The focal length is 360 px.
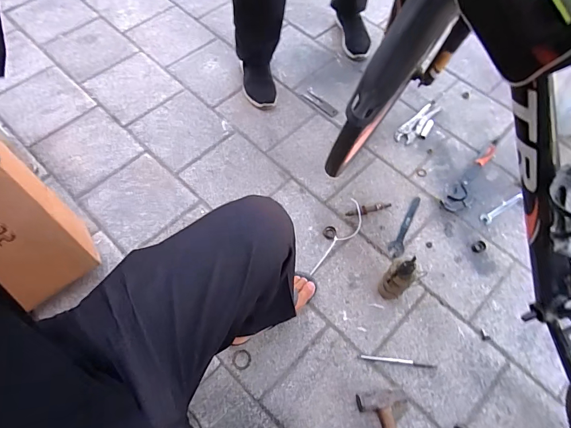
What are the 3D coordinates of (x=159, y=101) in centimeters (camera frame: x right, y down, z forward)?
(-40.3, -36.1, 119.7)

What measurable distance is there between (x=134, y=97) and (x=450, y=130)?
1036mm

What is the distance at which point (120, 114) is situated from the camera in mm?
1170

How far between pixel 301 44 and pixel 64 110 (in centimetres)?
84.0

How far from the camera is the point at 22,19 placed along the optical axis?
4.363 ft

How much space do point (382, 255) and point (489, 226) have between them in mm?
342

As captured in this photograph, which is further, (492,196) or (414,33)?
(492,196)

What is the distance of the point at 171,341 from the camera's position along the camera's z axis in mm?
452

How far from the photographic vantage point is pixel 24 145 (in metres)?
1.10

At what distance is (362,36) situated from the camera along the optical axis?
4.477 ft

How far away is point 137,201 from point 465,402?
3.255 ft

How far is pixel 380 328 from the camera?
35.75 inches

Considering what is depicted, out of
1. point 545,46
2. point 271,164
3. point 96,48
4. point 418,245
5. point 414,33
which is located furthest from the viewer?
point 96,48

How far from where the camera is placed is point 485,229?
1044 millimetres

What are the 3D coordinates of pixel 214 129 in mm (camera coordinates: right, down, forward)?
(-226, -267, 1178)

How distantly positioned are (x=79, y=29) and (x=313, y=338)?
1283 millimetres

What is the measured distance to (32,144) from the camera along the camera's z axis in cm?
110.8

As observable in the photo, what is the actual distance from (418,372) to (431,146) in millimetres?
690

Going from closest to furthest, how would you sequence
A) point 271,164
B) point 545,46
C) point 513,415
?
point 545,46
point 513,415
point 271,164

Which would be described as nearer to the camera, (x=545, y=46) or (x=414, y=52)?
(x=545, y=46)

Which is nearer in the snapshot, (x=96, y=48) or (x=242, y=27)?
(x=242, y=27)

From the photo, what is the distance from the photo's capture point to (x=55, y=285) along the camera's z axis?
836 mm

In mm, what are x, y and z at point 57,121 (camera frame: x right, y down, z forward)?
(-702, -283, 1152)
